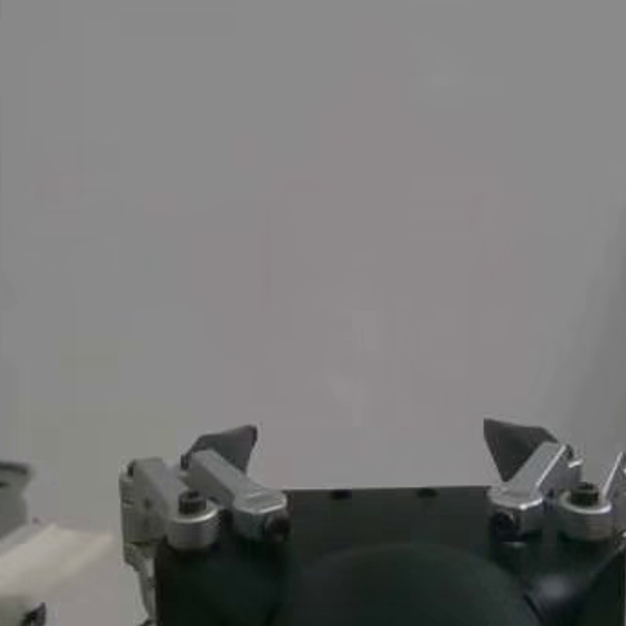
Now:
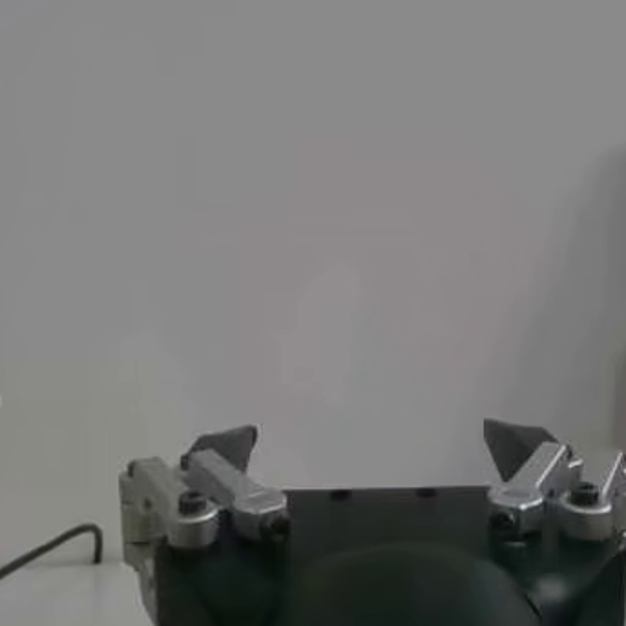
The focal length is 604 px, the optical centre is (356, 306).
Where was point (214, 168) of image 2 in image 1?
[261, 247]
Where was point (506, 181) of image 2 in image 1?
[545, 232]
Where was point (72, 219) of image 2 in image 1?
[131, 308]
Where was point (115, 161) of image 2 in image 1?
[168, 248]
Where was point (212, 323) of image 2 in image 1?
[270, 397]
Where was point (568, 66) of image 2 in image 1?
[597, 113]
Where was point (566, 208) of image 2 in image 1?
[608, 254]
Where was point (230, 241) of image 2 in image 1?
[282, 316]
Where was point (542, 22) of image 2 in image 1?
[568, 72]
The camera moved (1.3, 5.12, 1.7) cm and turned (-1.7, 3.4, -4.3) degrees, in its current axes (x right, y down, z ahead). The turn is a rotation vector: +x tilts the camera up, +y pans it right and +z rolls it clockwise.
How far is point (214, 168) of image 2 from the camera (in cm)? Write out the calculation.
Match in image 1: (261, 247)
Lens distortion: small
Corrected for the turn = (261, 247) rotated by (1.7, -3.4, 4.3) degrees = (229, 220)
Disparity in y = 220 - 168 = 52 px
Pixels from centre = 220 - 306 = -86 px
Depth = (focal length · move down - pixels from centre · move ahead) / disparity = (604 · 5.12 - (-86) · 1.7) / 52 = (3092.48 - (-146.2)) / 52 = 3238.68 / 52 = 62.3 cm
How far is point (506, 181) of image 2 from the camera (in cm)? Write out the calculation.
Match in image 1: (545, 232)
Lens distortion: small
Corrected for the turn = (545, 232) rotated by (1.7, -3.4, 4.3) degrees = (513, 228)
Disparity in y = 228 - 181 = 47 px
Pixels from centre = 228 - 306 = -78 px
Depth = (focal length · move down - pixels from centre · move ahead) / disparity = (604 · 5.12 - (-78) · 1.7) / 47 = (3092.48 - (-132.6)) / 47 = 3225.08 / 47 = 68.6 cm
